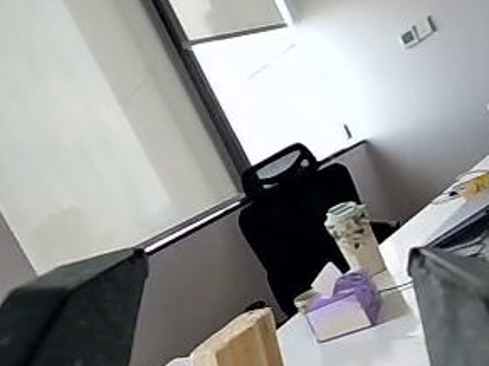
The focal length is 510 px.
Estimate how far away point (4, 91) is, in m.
1.706
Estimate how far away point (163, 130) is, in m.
2.077
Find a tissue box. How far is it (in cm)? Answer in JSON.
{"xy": [348, 311], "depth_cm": 77.4}
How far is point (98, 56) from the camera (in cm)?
196.6
